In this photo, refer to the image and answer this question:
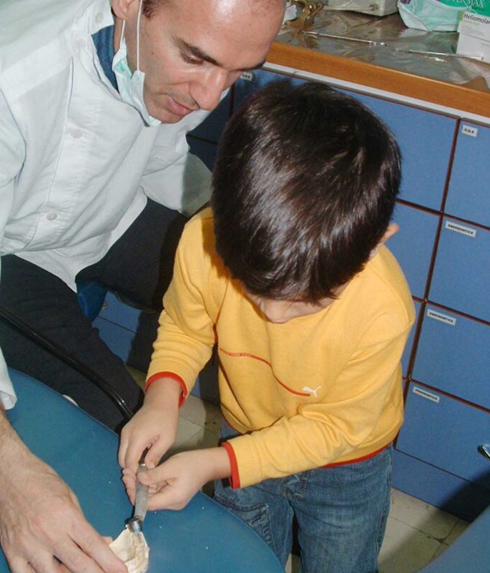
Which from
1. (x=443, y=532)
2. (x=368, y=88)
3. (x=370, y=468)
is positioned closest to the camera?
(x=370, y=468)

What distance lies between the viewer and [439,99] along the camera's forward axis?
1264 mm

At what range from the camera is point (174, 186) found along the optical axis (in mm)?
1491

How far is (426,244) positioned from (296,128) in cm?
71

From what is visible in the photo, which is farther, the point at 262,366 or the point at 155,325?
the point at 155,325

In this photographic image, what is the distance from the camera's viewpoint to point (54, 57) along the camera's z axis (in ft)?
3.61

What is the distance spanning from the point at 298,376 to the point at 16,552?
1.31ft

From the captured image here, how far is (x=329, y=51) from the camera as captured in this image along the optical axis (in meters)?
1.37

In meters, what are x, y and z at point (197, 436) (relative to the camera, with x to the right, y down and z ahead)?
(-0.11, 0.36, 1.81)

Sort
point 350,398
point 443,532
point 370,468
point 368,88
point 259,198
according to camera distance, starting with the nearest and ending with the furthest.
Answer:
point 259,198, point 350,398, point 370,468, point 368,88, point 443,532

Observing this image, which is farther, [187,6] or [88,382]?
[88,382]

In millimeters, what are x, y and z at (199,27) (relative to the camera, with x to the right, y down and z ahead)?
(-57, -329, 958)

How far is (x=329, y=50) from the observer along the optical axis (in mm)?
1383

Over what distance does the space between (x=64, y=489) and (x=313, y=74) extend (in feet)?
2.97

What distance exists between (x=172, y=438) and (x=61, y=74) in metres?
0.56

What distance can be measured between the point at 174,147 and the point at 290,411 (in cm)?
64

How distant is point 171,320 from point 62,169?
1.05 ft

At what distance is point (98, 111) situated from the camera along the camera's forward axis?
3.82 feet

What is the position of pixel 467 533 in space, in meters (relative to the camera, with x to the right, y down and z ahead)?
(0.19, 0.21, 0.65)

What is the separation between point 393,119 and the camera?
1.32m

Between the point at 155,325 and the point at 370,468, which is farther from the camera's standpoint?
the point at 155,325

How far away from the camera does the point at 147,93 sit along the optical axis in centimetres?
110

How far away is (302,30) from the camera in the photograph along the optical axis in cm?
149
